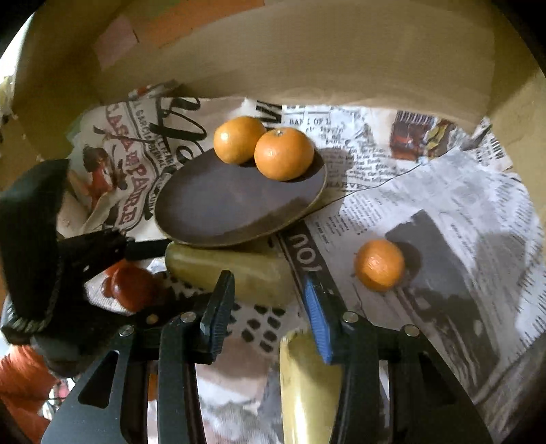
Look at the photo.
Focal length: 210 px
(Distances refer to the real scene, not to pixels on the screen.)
pixel (298, 407) ↔ pixel (410, 246) distance: 148 mm
farther from viewpoint pixel (227, 59) vs pixel (410, 246): Pixel (227, 59)
camera-nearest of pixel (415, 110) and pixel (254, 261): Pixel (254, 261)
